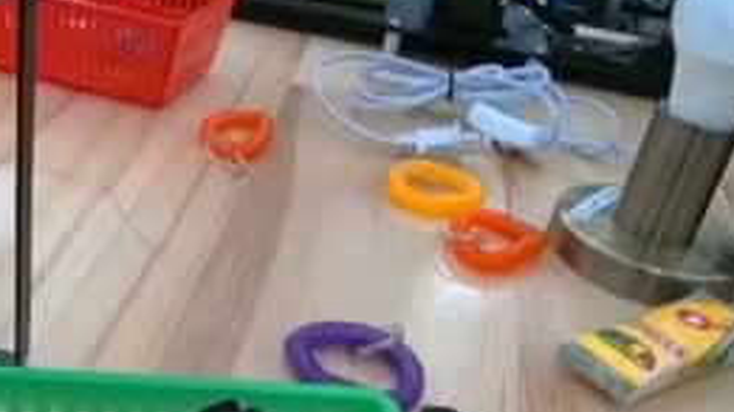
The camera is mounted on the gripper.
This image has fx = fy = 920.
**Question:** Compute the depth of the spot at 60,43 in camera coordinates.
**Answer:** 53.7cm

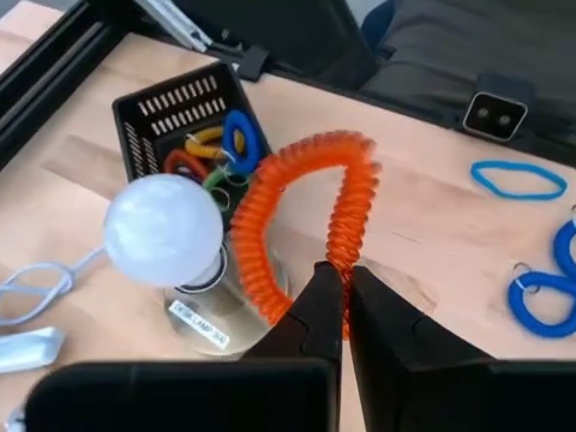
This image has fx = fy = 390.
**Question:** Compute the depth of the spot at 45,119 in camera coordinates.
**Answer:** 43.2cm

